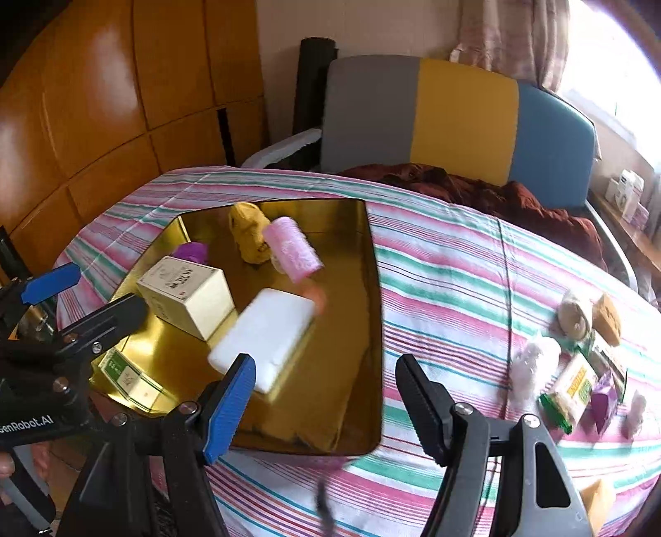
Ranking pixel (455, 395) and pixel (439, 314) by depth, the farther comes out as pixel (439, 314).
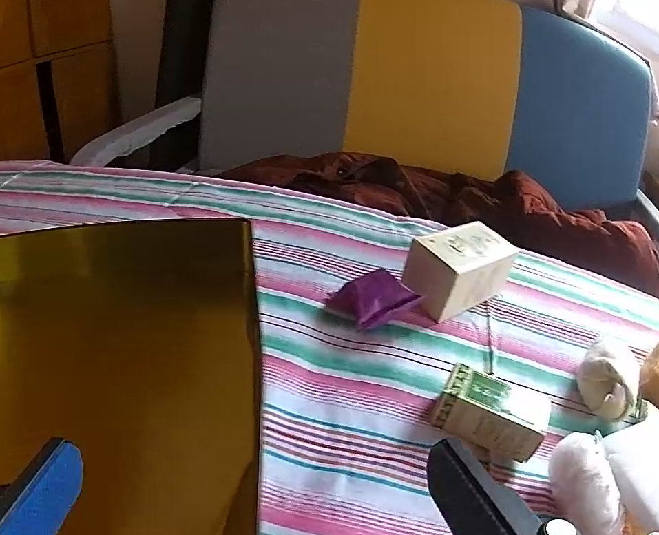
Ranking pixel (516, 504) and pixel (218, 352) by depth, the farther comes out as pixel (218, 352).
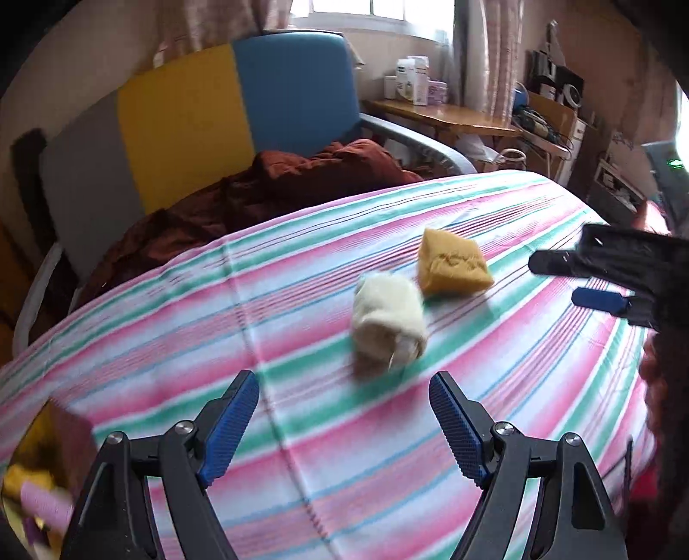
Ranking pixel (547, 163) and pixel (549, 293) by depth, the farther comes out as pixel (547, 163).
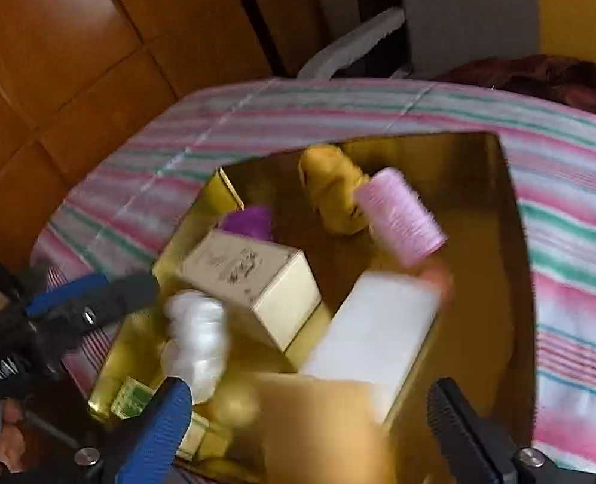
Ranking pixel (465, 250) and pixel (357, 144) by depth, the farther comes out as pixel (357, 144).
